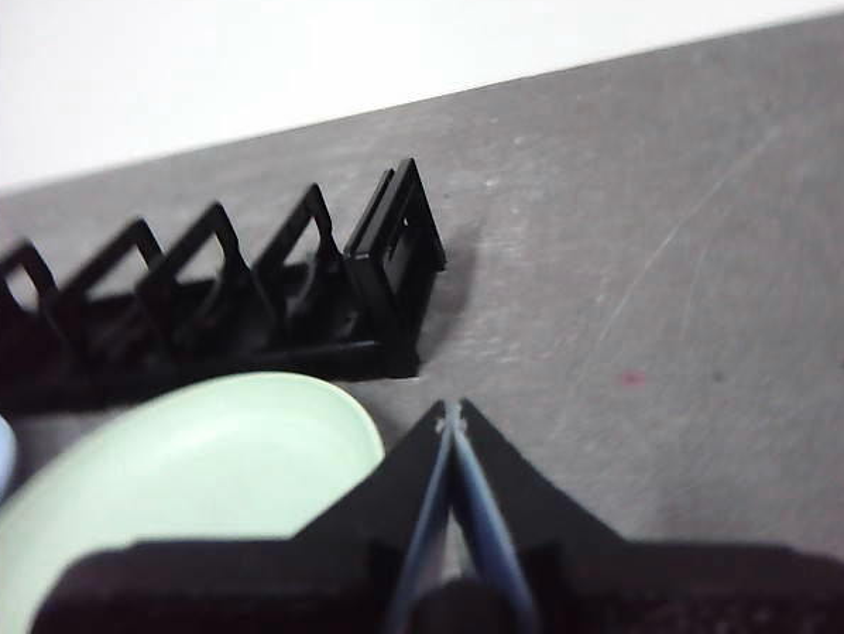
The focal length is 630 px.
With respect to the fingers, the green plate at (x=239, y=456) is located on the left.
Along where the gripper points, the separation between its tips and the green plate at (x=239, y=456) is 17.3cm.
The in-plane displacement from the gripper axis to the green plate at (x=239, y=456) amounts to 11.1cm to the left and 12.6cm down.
